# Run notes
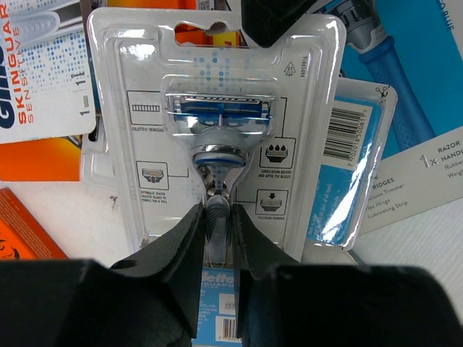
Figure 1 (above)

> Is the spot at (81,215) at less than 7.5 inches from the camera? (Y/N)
N
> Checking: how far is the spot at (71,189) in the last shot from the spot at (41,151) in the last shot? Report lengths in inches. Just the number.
1.7
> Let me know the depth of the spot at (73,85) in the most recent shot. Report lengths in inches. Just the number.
6.4
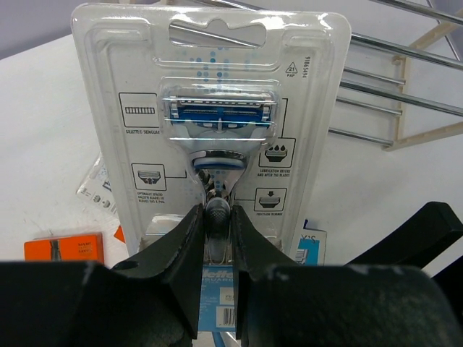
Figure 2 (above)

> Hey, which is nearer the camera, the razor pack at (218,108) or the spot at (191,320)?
spot at (191,320)
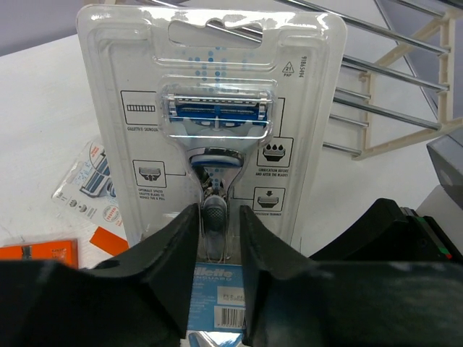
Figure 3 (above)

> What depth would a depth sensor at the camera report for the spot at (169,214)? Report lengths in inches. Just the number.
6.1
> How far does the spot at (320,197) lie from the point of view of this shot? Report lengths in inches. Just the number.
21.1
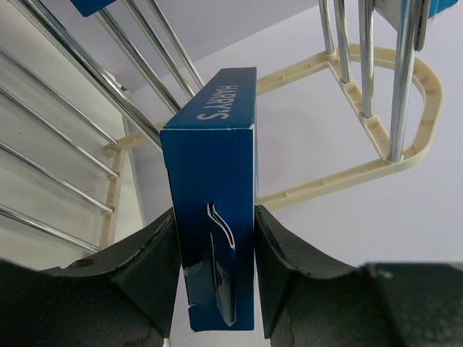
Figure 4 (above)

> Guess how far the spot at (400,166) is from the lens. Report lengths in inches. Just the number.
9.7
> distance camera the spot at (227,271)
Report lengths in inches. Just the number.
4.7
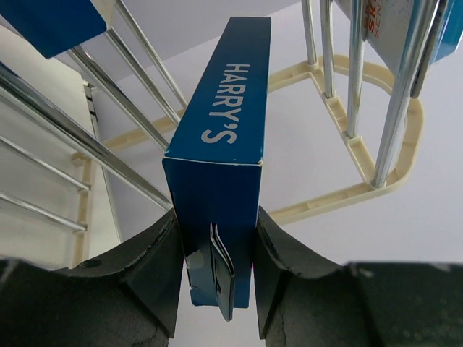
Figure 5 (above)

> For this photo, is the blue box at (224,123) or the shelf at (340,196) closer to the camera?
blue box
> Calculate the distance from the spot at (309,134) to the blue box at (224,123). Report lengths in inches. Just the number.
14.9
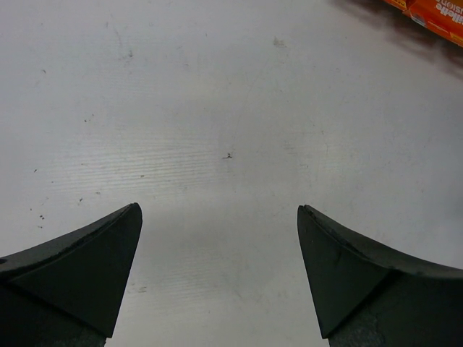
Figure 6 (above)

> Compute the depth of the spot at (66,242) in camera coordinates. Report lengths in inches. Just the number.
3.6
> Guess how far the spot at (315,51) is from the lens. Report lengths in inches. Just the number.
15.6
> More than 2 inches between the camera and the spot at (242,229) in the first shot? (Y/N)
Y
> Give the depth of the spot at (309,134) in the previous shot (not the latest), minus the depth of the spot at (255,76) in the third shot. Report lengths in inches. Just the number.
13.3
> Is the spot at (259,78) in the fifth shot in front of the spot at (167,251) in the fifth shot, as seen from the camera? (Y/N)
N
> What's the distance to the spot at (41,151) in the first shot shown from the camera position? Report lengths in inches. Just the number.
8.4
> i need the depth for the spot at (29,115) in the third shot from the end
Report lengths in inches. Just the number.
12.8
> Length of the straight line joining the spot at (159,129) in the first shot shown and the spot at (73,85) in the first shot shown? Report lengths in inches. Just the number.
2.9
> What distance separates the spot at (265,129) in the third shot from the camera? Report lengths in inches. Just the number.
4.9
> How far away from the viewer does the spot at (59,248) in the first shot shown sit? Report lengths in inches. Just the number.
10.2
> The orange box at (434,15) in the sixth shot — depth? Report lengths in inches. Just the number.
15.0
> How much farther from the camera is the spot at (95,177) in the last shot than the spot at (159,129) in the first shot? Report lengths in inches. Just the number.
7.5
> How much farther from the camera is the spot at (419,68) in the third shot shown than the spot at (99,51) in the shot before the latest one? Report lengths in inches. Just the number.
6.7
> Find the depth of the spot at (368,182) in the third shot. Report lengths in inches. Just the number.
22.1
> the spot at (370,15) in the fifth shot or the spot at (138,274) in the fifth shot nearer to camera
spot at (138,274) in the fifth shot
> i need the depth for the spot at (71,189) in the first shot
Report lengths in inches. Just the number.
9.6
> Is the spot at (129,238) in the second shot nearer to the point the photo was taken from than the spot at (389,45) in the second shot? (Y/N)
Y
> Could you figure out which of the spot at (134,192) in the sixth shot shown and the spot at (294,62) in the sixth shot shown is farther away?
spot at (294,62) in the sixth shot shown
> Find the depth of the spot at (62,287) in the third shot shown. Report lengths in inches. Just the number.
1.3
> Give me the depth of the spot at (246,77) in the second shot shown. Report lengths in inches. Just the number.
4.5
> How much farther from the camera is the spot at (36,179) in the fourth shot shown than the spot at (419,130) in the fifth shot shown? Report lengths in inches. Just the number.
1.9
